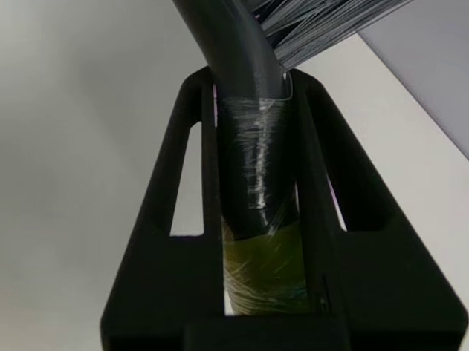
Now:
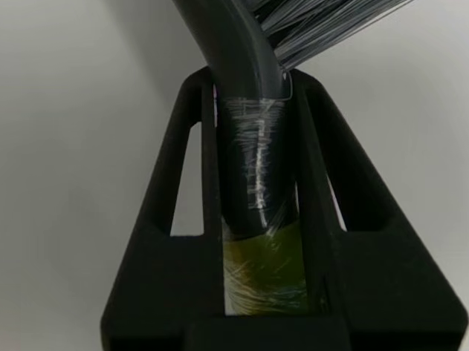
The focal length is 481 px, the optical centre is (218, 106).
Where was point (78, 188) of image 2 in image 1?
[47, 211]
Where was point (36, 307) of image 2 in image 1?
[34, 291]
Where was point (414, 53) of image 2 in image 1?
hidden
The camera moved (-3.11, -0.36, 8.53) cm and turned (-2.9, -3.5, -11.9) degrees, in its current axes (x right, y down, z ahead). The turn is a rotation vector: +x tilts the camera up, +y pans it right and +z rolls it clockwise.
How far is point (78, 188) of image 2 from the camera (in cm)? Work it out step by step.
Same point in image 1: (47, 211)
Lens distortion: small
Without the rotation = (47, 211) rotated by (2.9, 3.5, 11.9) degrees = (66, 151)
Shift in y = 151 - 188 = -37 px
Pixels from centre = 151 - 106 = 45 px
Depth = (focal length * move down - pixels from centre * move ahead) / shift = (481 * (-0.36) - 45 * 8.53) / (-37) = (-173.16 - 383.85) / (-37) = -557.01 / (-37) = 15.1 cm
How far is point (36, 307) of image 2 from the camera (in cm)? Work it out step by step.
Same point in image 1: (34, 291)
Lens distortion: small
Without the rotation = (34, 291) rotated by (2.9, 3.5, 11.9) degrees = (39, 223)
Shift in y = 223 - 307 = -84 px
Pixels from centre = 223 - 106 = 117 px
Depth = (focal length * move down - pixels from centre * move ahead) / shift = (481 * (-0.36) - 117 * 8.53) / (-84) = (-173.16 - 998.01) / (-84) = -1171.17 / (-84) = 13.9 cm
